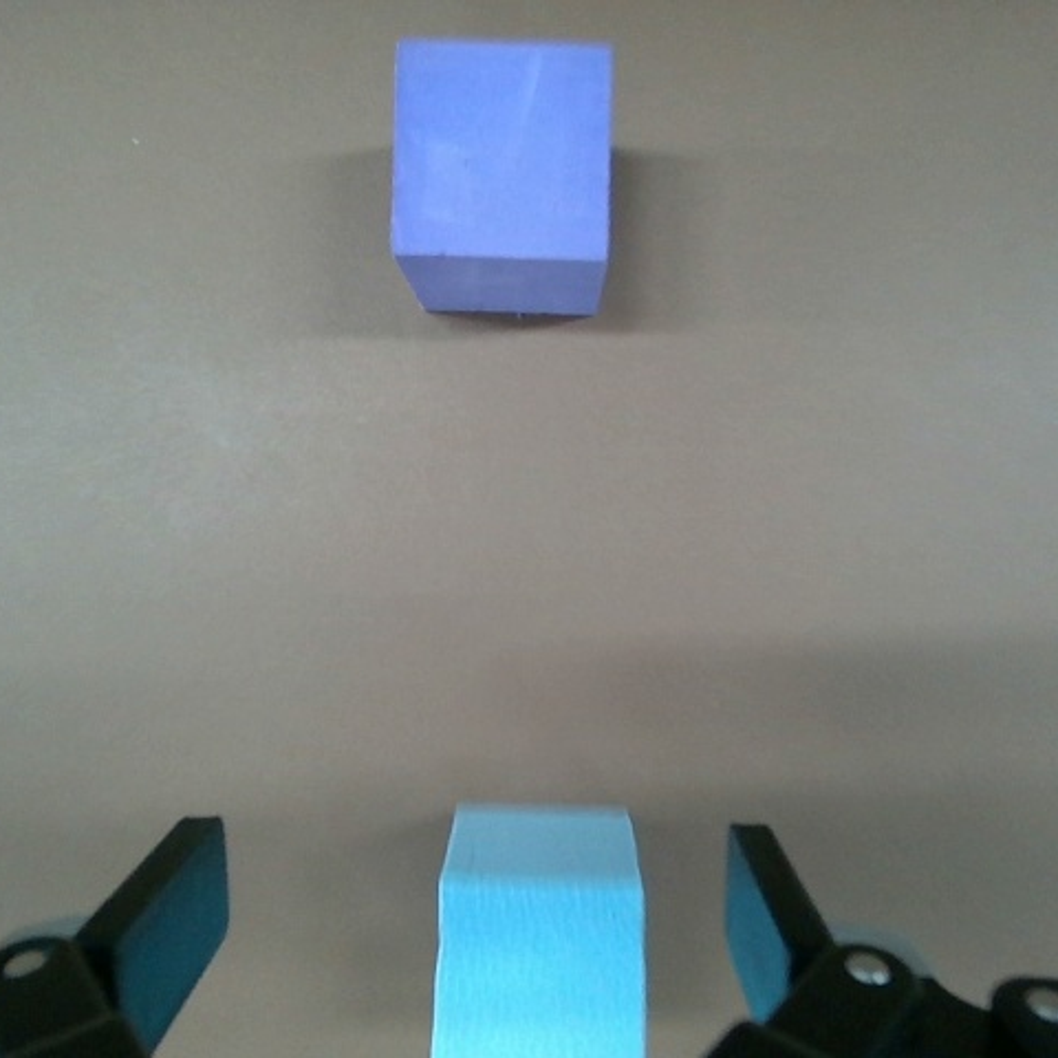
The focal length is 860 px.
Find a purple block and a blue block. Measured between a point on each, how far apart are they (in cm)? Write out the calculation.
Purple block: pixel (503, 177), depth ≈ 23.5 cm
Blue block: pixel (541, 937), depth ≈ 21.4 cm
Difference across the image ≈ 20.0 cm
Depth difference = 23.5 - 21.4 = 2.1 cm
Total distance = sqrt(difference across the image^2 + depth difference^2) = sqrt(20.0^2 + 2.1^2) = 20.1 cm
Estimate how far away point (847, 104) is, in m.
0.294
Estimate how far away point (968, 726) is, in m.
0.295
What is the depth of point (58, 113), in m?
0.294
